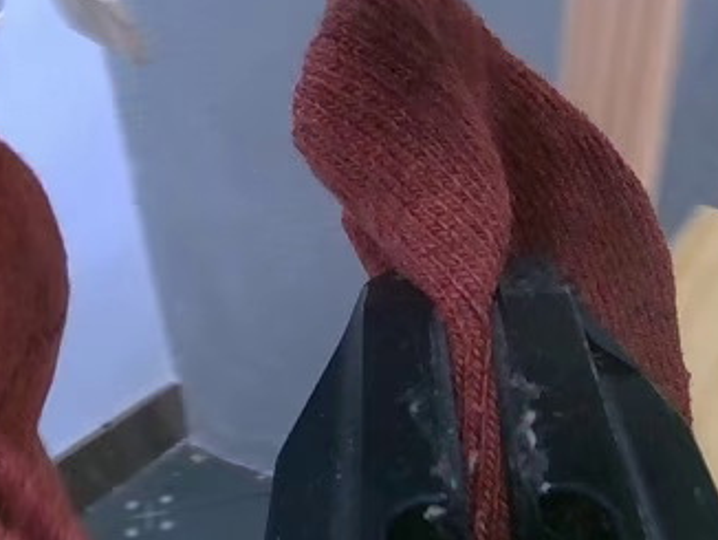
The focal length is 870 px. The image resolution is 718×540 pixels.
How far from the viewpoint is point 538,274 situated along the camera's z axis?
0.088m

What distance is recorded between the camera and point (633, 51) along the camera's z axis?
31.8 centimetres

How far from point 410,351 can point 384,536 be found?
0.019 meters

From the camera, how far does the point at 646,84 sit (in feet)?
1.063

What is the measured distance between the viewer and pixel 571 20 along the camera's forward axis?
1.058 feet

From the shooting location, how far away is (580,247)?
10.6cm

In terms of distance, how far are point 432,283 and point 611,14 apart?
0.860 ft

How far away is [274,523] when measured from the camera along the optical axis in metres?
0.067

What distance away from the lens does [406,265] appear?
0.088 m

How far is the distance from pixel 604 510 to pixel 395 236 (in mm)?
37

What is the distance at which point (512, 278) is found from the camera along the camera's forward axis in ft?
0.285

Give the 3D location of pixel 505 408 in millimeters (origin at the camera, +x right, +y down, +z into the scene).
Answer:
(12, 11, 71)

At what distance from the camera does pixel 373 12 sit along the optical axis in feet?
0.314

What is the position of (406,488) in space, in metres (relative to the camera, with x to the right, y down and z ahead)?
(0.004, 0.016, 0.064)

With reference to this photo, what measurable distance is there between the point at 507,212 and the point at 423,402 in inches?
1.21

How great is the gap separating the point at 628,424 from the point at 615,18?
0.277 m

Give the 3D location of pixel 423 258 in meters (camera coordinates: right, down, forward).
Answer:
(0.007, -0.001, 0.087)
